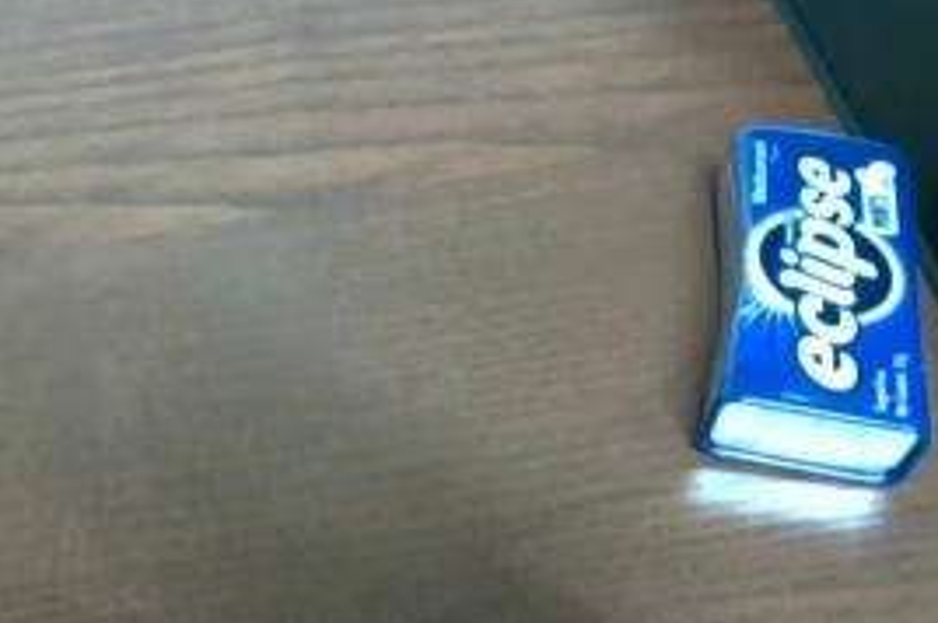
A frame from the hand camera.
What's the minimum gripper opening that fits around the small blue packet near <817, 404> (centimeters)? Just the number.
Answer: 3.7
